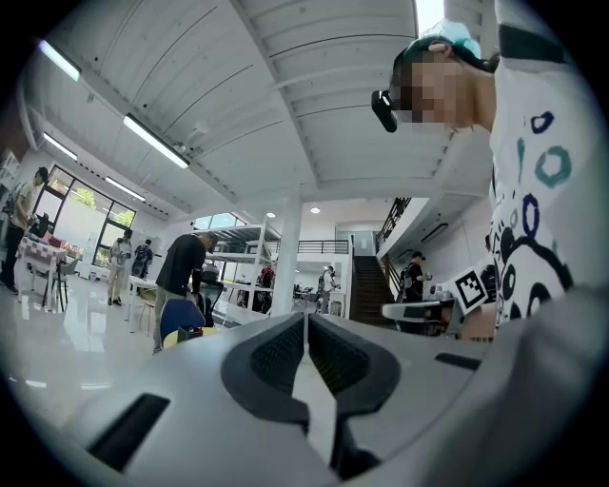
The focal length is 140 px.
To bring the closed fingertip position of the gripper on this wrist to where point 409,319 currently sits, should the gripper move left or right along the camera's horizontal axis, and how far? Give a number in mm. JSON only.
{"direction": "right", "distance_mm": 172}

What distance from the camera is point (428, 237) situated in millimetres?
3135

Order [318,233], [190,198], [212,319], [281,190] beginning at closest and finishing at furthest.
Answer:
[212,319], [281,190], [190,198], [318,233]

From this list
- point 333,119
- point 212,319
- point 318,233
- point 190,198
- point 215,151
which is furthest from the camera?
point 318,233

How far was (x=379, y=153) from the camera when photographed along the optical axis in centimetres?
171.6

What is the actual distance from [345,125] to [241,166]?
1811 mm

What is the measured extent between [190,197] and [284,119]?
134.29 inches

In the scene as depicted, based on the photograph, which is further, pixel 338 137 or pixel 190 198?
pixel 190 198

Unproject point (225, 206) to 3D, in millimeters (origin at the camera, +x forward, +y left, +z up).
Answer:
(3180, 1891, 886)

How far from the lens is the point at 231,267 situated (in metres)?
8.001

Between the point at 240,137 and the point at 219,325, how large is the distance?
10.853 feet

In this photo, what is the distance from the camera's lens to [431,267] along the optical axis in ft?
11.747

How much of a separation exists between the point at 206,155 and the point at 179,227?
14.893 feet

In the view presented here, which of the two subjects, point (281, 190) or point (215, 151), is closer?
point (215, 151)

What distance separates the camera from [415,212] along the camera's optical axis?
8.492 feet

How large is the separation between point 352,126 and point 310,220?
21.068ft

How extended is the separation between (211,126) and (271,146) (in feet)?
2.985

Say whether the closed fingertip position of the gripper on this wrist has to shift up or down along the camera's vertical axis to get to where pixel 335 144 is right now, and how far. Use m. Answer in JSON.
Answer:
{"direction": "up", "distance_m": 1.401}

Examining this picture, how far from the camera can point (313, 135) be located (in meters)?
1.606

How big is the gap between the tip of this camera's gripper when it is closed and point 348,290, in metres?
3.846

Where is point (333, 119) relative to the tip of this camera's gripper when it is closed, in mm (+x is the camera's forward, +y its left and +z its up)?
(1252, -338, 1514)

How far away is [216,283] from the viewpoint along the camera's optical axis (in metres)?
1.732

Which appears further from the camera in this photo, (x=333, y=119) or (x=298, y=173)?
(x=298, y=173)

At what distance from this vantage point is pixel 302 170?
7.411 feet

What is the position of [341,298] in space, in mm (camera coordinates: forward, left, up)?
(3807, -1036, -1539)

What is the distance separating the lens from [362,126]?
1380 millimetres

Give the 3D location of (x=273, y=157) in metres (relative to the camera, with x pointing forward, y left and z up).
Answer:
(2.027, 0.476, 1.347)
